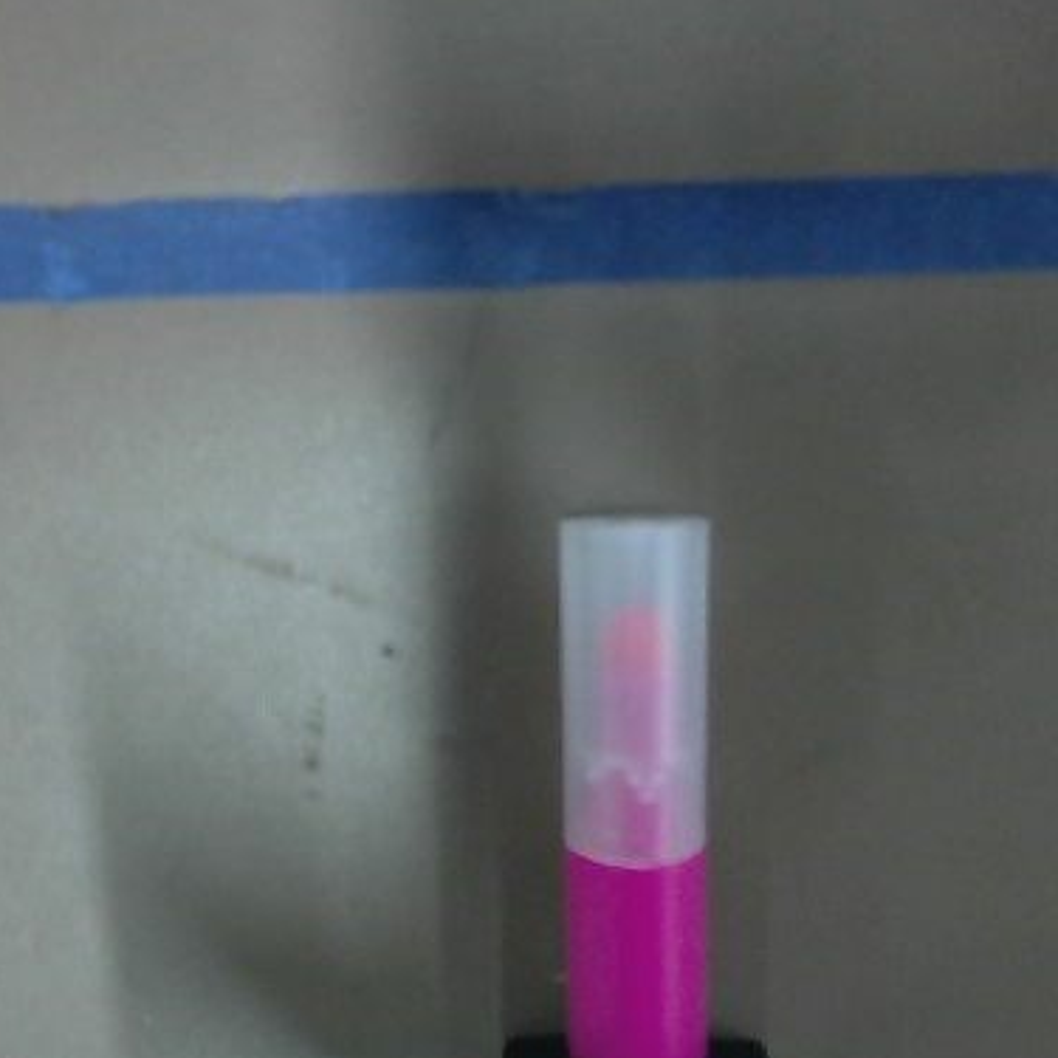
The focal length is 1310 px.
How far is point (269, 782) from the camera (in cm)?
14.8
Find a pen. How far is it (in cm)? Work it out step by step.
Location: (633, 571)
Opposite edges: (568, 921), (703, 921)
Apparent span = 703 − 568 = 135 px
Actual span ≈ 1.4 cm
Depth = focal length × actual span / apparent span = 1310 × 1.4 / 135 = 13.6 cm
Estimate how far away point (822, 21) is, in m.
0.135
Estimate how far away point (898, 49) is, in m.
0.135
